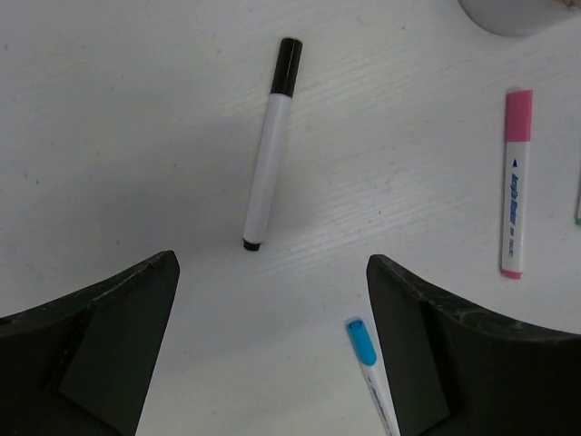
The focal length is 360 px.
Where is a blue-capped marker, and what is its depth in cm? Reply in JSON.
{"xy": [370, 364], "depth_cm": 24.6}
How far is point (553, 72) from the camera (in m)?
0.22
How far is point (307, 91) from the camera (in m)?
0.21
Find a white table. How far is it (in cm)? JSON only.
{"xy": [117, 117], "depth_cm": 20.1}
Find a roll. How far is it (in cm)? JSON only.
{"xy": [509, 14], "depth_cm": 18.7}
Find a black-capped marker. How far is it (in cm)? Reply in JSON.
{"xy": [270, 159], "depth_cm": 21.1}
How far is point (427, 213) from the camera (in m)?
0.23
